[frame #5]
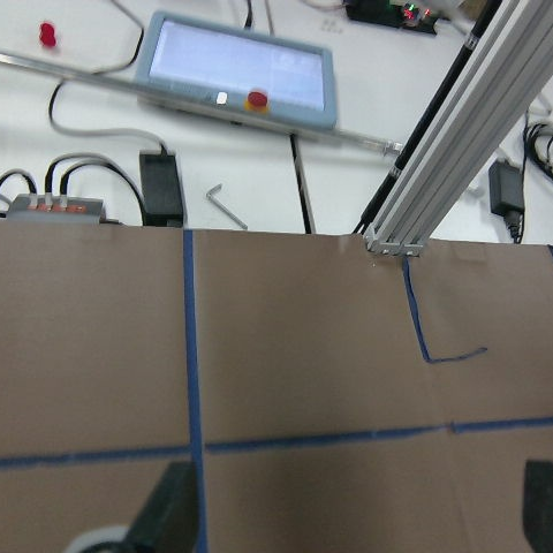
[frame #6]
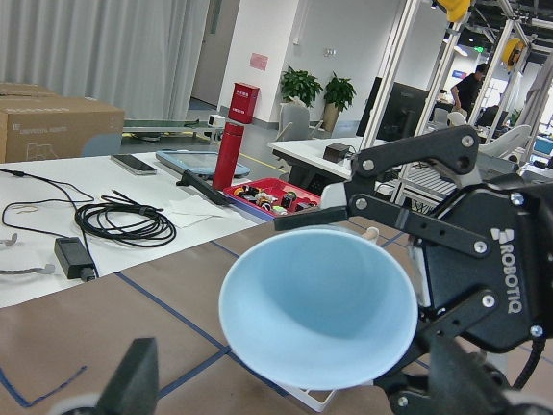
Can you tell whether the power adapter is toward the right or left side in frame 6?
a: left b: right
a
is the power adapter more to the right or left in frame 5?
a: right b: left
a
